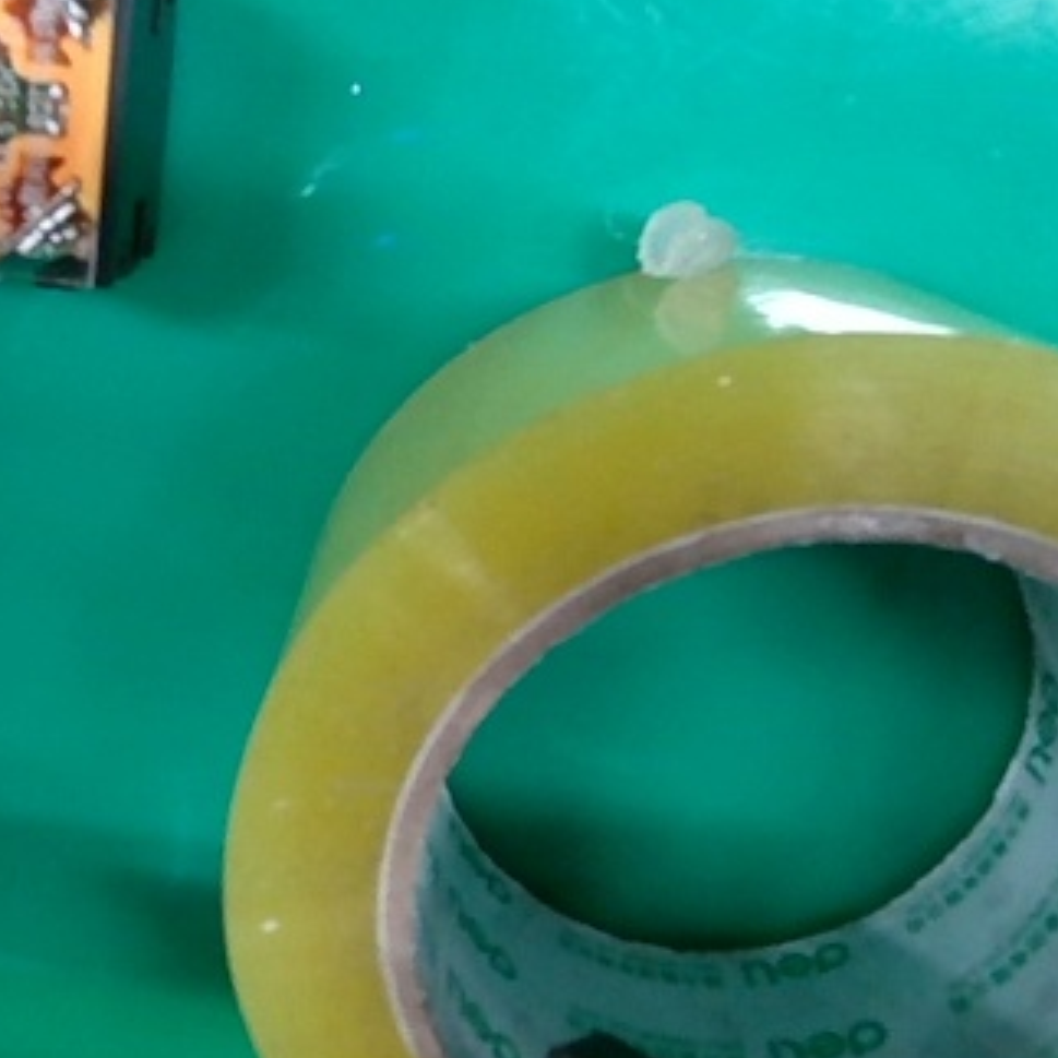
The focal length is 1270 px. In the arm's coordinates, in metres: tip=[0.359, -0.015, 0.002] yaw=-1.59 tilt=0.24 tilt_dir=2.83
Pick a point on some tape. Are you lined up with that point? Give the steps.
Tape: at (378, 768)
Spot straight below the gripper: (285, 910)
Offset right in the picture ≈ 0.016 m
Offset up in the picture ≈ 0.052 m
Picture right, in the arm's axes = (cos(yaw), sin(yaw)) = (cos(-1.59), sin(-1.59)) = (-0.019, -1.000)
Picture up, in the arm's axes = (-sin(yaw), cos(yaw)) = (1.000, -0.019)
Move = offset right · picture right + offset up · picture up = 0.016 · (-0.019, -1.000) + 0.052 · (1.000, -0.019) = (0.052, -0.017) m
Target = tip + move = (0.359, -0.015) + (0.052, -0.017) = (0.411, -0.032) m
Distance to move = √(0.052² + (-0.017)²) = 0.055 m
Lined up (within 0.02 m)? 0.055 ≥ 0.02, so no
